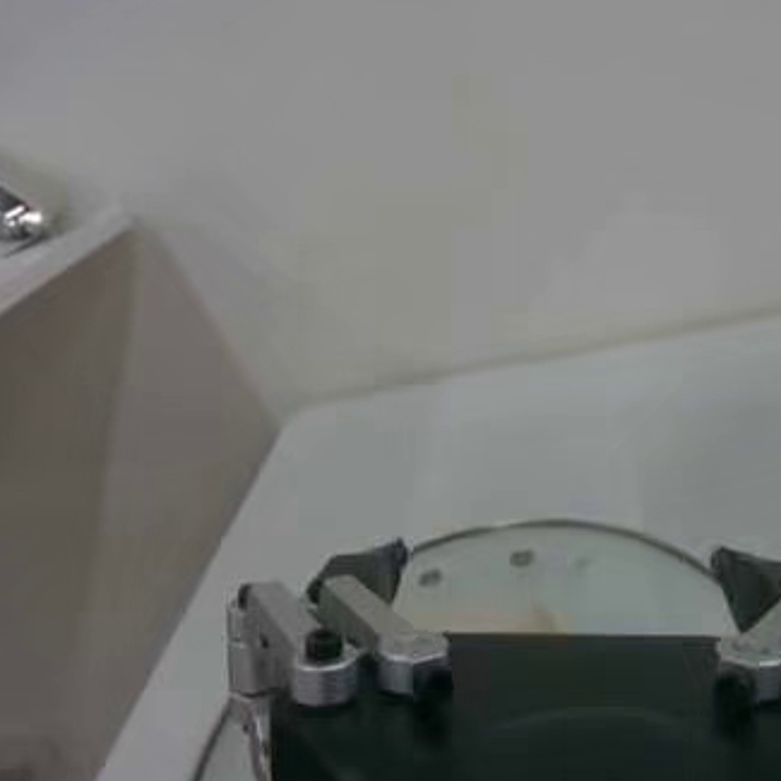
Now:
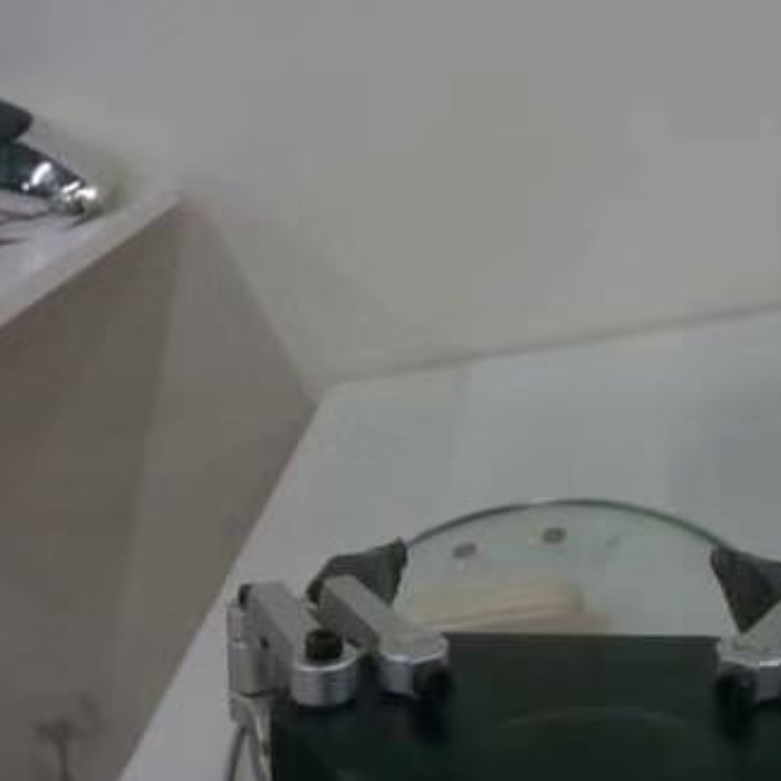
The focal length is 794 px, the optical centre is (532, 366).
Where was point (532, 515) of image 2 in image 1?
[499, 537]
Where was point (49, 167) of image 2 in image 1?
out of view
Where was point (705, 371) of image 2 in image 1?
[674, 384]
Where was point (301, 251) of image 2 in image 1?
[259, 272]
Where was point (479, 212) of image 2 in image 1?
[440, 229]
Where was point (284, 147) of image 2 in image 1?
[238, 167]
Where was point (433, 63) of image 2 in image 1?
[389, 78]
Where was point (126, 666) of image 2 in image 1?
[89, 706]
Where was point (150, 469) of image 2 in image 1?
[108, 501]
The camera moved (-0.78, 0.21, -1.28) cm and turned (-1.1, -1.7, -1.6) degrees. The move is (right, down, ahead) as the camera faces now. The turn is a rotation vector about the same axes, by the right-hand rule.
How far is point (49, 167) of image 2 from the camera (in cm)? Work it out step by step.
In image 1: out of view, so can't triangulate
Depth by eye ≈ 59.5 cm
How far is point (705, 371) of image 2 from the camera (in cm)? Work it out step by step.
In image 1: (674, 384)
Lens distortion: small
Corrected for the turn = (674, 384) rotated by (1.1, 1.7, 1.6) degrees = (698, 373)
Shift in x = 698 − 705 = -7 px, too small to triangulate
Depth by eye ≈ 60.6 cm
